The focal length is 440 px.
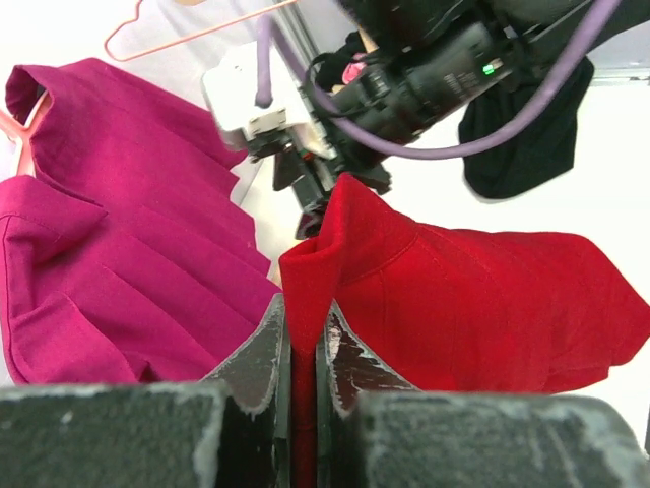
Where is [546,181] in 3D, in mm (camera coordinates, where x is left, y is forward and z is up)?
(-332, 665, 94)

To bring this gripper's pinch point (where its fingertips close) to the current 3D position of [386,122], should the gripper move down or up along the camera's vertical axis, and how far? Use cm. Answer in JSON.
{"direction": "up", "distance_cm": 9.4}

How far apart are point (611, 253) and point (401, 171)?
342 millimetres

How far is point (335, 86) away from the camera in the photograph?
2.974 feet

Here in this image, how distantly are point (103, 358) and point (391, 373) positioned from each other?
0.315m

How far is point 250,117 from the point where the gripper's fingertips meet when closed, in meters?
0.117

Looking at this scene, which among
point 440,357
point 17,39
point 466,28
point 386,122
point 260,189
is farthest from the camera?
point 260,189

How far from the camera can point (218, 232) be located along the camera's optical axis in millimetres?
568

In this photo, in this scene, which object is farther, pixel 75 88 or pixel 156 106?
pixel 156 106

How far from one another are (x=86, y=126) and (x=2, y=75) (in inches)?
7.83

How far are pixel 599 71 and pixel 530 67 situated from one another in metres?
0.644

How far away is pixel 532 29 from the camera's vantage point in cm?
22.9

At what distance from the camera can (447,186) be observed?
72.9 centimetres

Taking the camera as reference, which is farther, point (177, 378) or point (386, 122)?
point (177, 378)

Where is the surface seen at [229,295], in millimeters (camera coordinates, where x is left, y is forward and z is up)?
(112, 509, -60)

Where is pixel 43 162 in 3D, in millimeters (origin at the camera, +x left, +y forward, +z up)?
(253, 384, 73)

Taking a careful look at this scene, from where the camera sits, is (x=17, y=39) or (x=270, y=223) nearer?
(x=17, y=39)

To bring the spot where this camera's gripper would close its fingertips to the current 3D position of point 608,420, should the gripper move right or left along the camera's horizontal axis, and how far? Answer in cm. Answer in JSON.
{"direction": "right", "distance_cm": 2.8}

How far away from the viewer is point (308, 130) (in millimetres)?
259

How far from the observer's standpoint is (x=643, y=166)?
623 millimetres

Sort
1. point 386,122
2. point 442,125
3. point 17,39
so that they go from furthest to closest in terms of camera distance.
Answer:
point 442,125 → point 17,39 → point 386,122

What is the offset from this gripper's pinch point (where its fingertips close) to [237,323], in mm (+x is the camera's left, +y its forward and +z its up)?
(92, 339, -70)

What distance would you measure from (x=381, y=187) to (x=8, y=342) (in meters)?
0.286

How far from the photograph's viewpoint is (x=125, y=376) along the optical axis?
0.338 meters

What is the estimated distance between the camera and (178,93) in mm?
739

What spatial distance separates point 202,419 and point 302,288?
0.246 ft

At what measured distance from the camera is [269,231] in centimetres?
83.4
